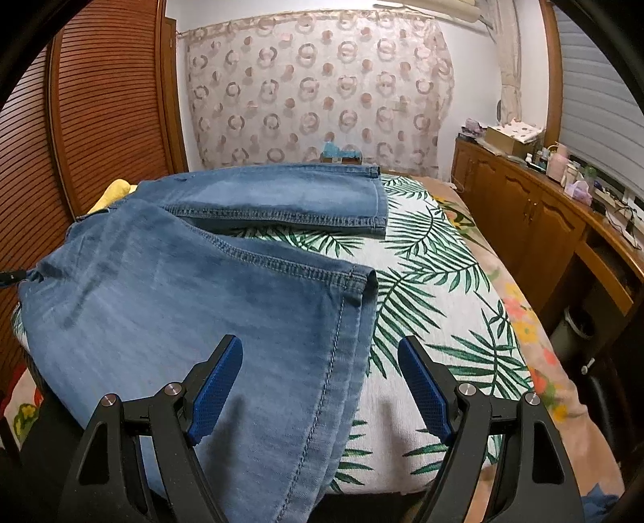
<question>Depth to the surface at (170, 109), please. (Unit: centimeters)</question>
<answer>Approx. 100.6 centimetres.</answer>
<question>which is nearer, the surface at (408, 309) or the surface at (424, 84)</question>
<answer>The surface at (408, 309).</answer>
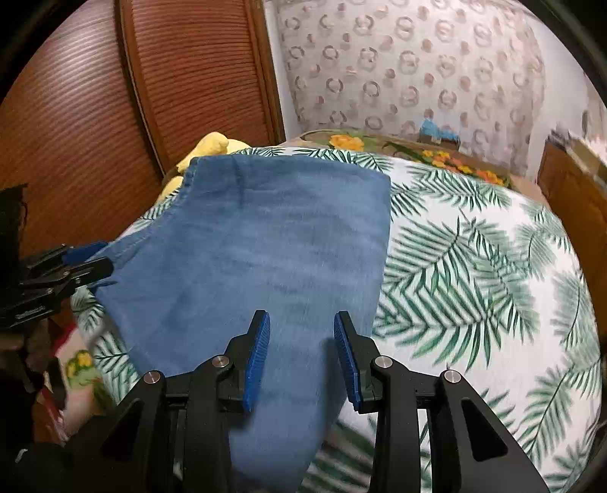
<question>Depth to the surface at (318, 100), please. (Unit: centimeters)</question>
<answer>Approx. 171.0 centimetres.</answer>
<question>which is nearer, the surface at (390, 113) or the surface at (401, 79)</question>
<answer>The surface at (401, 79).</answer>
